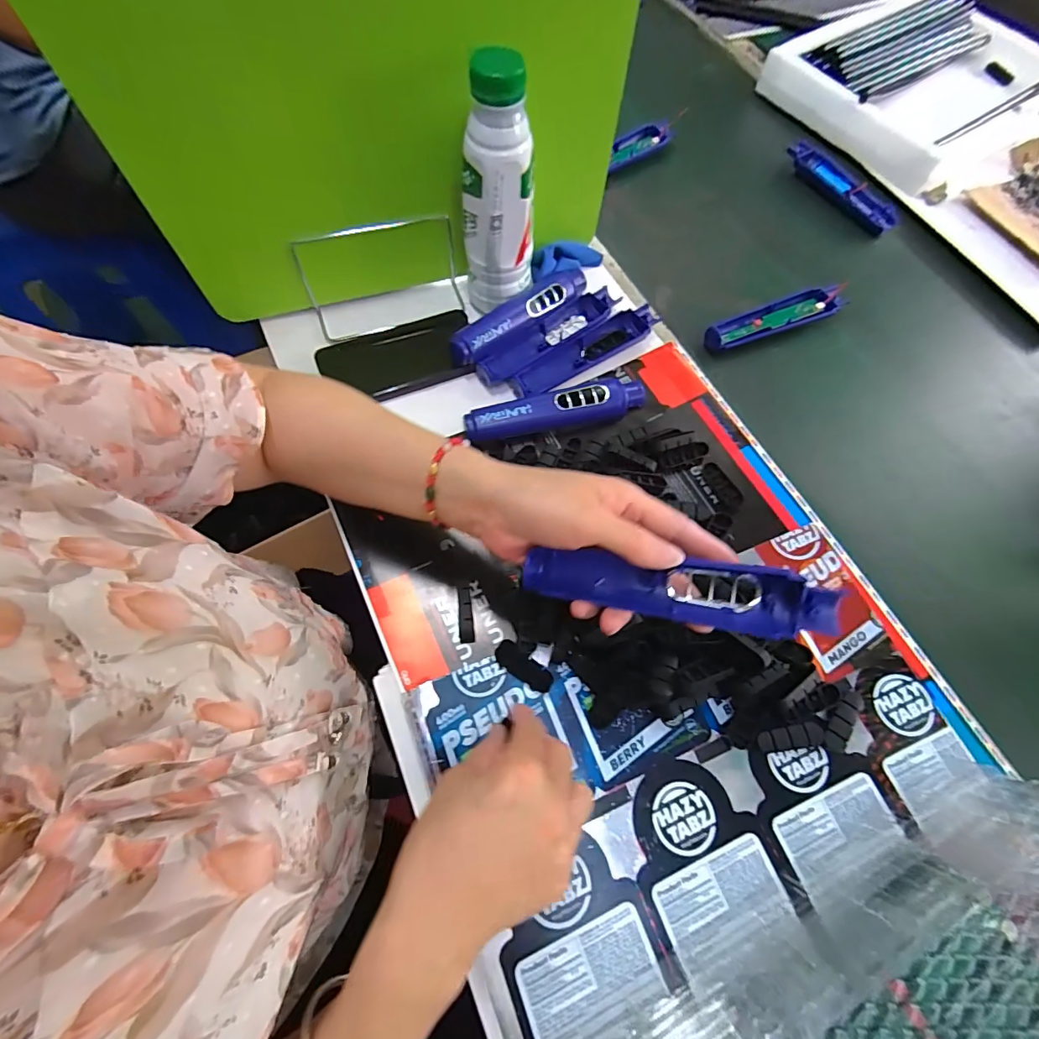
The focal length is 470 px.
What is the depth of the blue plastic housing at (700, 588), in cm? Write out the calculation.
Opposite edges: (521, 573), (838, 611)
Physical span ≈ 18.5 cm
Span in the image = sqrt((838 - 521)^2 + (611 - 573)^2) = 319 px
Distance from the camera = focal length * physical span / span in the image = 470 * 18.5 / 319 = 27.3 cm
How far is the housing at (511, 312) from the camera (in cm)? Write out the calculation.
Opposite edges: (454, 357), (585, 277)
Physical span ≈ 15.6 cm
Span in the image = sqrt((585 - 454)^2 + (357 - 277)^2) = 153 px
Distance from the camera = focal length * physical span / span in the image = 470 * 15.6 / 153 = 47.9 cm
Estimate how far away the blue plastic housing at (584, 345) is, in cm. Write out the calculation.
Opposite edges: (513, 392), (654, 314)
Physical span ≈ 16.1 cm
Span in the image = sqrt((654 - 513)^2 + (392 - 314)^2) = 161 px
Distance from the camera = focal length * physical span / span in the image = 470 * 16.1 / 161 = 47.0 cm
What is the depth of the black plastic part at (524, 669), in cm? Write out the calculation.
Opposite edges: (497, 646), (550, 689)
Physical span ≈ 5.0 cm
Span in the image = sqrt((550 - 497)^2 + (689 - 646)^2) = 68 px
Distance from the camera = focal length * physical span / span in the image = 470 * 5.0 / 68 = 34.6 cm
